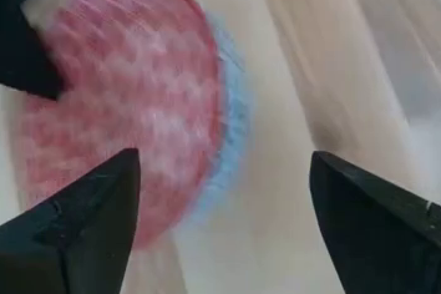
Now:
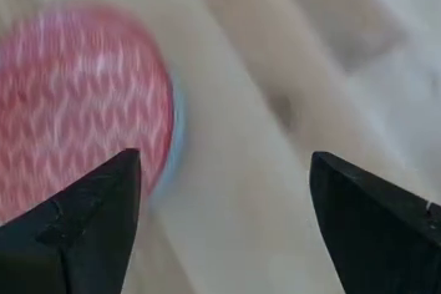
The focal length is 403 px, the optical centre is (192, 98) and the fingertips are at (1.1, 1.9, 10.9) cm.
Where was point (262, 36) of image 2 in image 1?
[321, 54]
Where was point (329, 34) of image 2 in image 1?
[399, 70]
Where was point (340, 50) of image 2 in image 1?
[405, 93]
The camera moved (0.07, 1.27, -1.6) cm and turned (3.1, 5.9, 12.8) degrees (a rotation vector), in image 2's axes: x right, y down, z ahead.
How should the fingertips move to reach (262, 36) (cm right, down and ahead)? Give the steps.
Match in image 1: (321, 54)
Lens distortion: small
Corrected for the turn = (321, 54) rotated by (-3.1, -5.9, -12.8) degrees = (266, 55)
Shift in y = 55 - 36 = 19 px
Pixels from centre = 55 - 98 = -43 px
Depth = (focal length * move down - pixels from centre * move ahead) / shift = (403 * 1.27 - (-43) * (-1.6)) / 19 = (511.81 - 68.8) / 19 = 443.01 / 19 = 23.3 cm
Right of the camera = (x - centre x) * depth / focal length = (262 - 192) * 23.3 / 403 = 4.0 cm
Down from the camera = (y - centre y) * depth / focal length = (36 - 98) * 23.3 / 403 = -3.6 cm
From the fingertips = (right, down, depth) - fingertips = (4.0, -3.6, 23.3) - (1.1, 1.9, 10.9) = (2.9, -5.5, 12.4) cm
Between the fingers? no
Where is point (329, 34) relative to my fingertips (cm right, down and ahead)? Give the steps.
Match in image 1: (399, 70)
Lens distortion: small
Corrected for the turn = (399, 70) rotated by (-3.1, -5.9, -12.8) degrees = (340, 54)
Shift in y = 54 - 34 = 20 px
Pixels from centre = 54 - 98 = -44 px
Depth = (focal length * move down - pixels from centre * move ahead) / shift = (403 * 1.27 - (-44) * (-1.6)) / 20 = (511.81 - 70.4) / 20 = 441.41 / 20 = 22.1 cm
Right of the camera = (x - centre x) * depth / focal length = (329 - 192) * 22.1 / 403 = 7.5 cm
Down from the camera = (y - centre y) * depth / focal length = (34 - 98) * 22.1 / 403 = -3.5 cm
From the fingertips = (right, down, depth) - fingertips = (7.5, -3.5, 22.1) - (1.1, 1.9, 10.9) = (6.4, -5.4, 11.2) cm
Between the fingers? no
